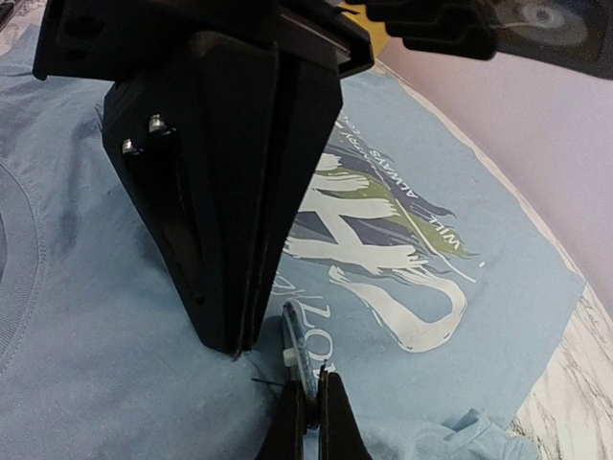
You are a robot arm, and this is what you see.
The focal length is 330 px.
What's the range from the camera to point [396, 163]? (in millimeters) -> It's about 320 millimeters away.
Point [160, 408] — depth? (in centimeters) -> Its depth is about 10.5 centimeters.
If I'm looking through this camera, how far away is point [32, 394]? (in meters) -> 0.087 meters, roughly.
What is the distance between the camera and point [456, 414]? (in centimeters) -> About 15.6 centimeters from the camera.
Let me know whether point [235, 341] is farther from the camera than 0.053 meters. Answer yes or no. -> yes
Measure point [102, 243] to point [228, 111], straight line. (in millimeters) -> It comes to 120 millimeters.
